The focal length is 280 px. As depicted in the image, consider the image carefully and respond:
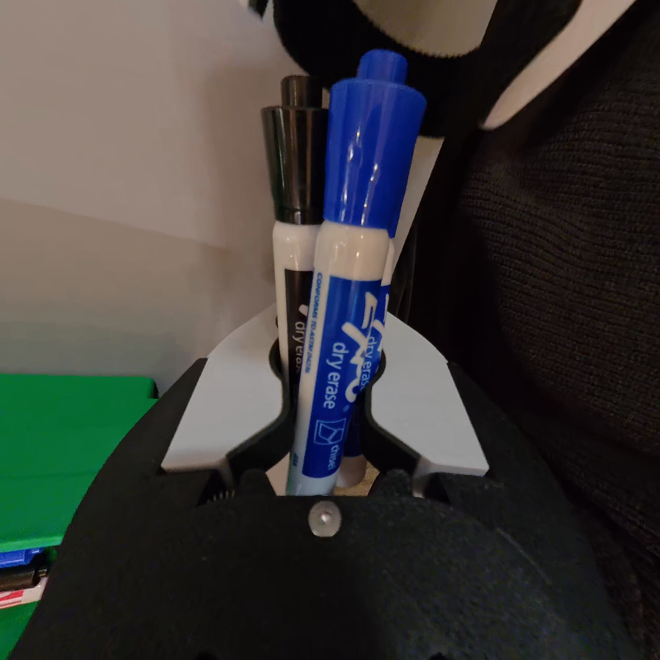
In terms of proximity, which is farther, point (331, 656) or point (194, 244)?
point (194, 244)

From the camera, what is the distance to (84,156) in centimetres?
12.2

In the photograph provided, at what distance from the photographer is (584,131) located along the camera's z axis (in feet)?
0.559

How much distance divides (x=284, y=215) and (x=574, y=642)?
0.293 ft

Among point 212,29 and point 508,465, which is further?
point 212,29

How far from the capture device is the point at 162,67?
0.118m

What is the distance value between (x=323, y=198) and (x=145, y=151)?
0.116 meters

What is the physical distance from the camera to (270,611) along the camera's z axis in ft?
0.131

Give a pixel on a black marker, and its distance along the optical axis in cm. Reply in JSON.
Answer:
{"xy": [294, 171], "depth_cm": 6.2}

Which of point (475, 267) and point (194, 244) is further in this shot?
point (475, 267)

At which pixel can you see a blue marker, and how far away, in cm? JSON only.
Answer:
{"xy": [357, 214], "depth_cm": 5.7}

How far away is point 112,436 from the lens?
121mm

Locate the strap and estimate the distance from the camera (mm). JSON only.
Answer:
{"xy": [314, 53], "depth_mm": 79}

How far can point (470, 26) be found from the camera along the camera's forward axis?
0.147 metres

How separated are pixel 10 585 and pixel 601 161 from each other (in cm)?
46.3

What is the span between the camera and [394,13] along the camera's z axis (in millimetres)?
135

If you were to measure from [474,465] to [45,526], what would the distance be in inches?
4.83

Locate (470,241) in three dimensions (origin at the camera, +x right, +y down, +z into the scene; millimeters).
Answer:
(109, -69, 215)

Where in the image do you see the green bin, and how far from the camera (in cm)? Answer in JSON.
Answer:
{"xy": [71, 446], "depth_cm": 11.1}

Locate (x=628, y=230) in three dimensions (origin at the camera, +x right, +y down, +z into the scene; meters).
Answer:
(0.180, -0.060, 0.167)

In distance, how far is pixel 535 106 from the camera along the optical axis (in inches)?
7.53
